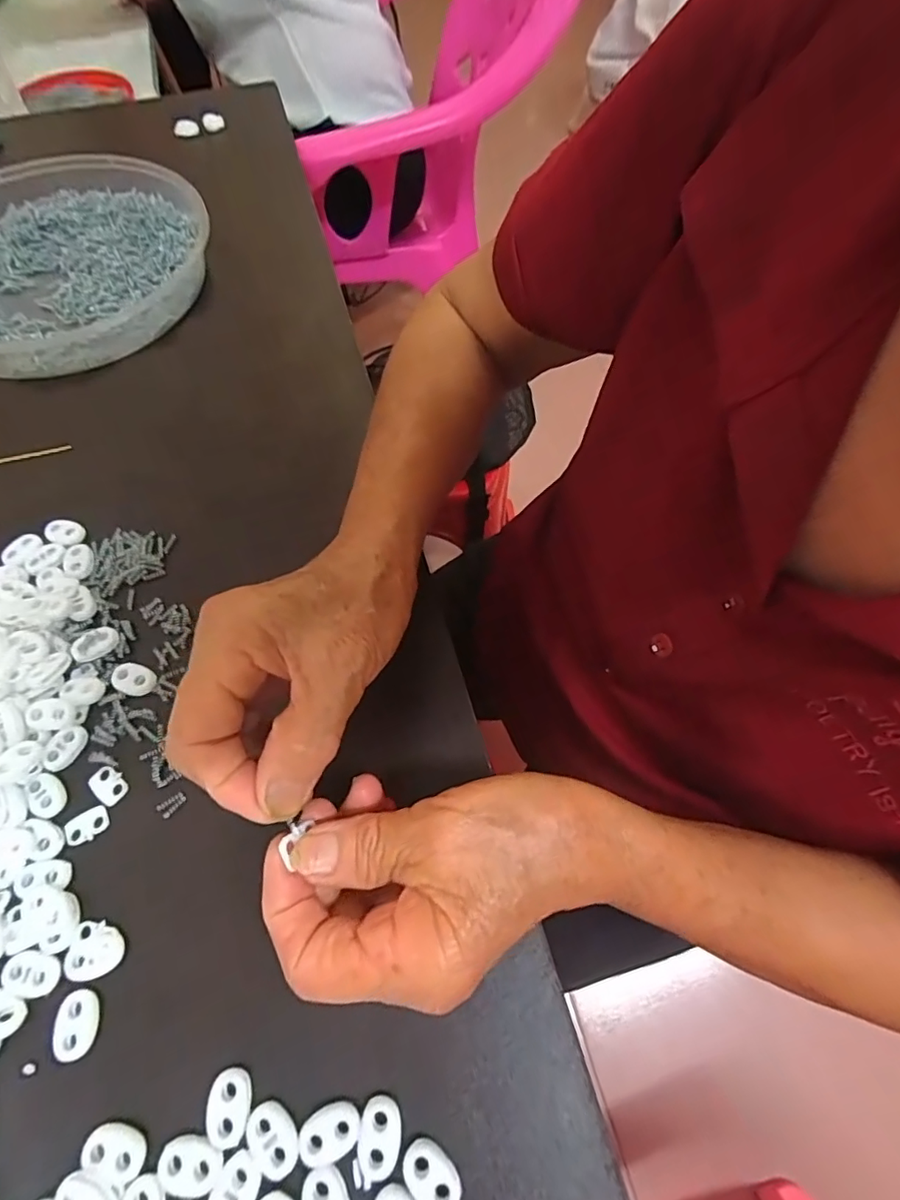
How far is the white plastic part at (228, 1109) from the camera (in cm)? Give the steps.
Edge pixels: (234, 1066), (223, 1150)
Actual size ~ 3.2 cm
Size in pixels = sqrt((234 - 223)**2 + (1150 - 1066)**2) = 85 px
Focal length ~ 540 px
Distance = focal length * actual size / size in pixels = 540 * 3.2 / 85 = 20.3 cm
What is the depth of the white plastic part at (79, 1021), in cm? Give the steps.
Edge pixels: (83, 989), (68, 1063)
Actual size ~ 3.0 cm
Size in pixels = sqrt((83 - 68)**2 + (1063 - 989)**2) = 76 px
Distance = focal length * actual size / size in pixels = 540 * 3.0 / 76 = 21.3 cm
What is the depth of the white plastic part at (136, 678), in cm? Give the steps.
Edge pixels: (110, 679), (157, 679)
Actual size ~ 2.4 cm
Size in pixels = 157 - 110 = 47 px
Distance = focal length * actual size / size in pixels = 540 * 2.4 / 47 = 27.6 cm
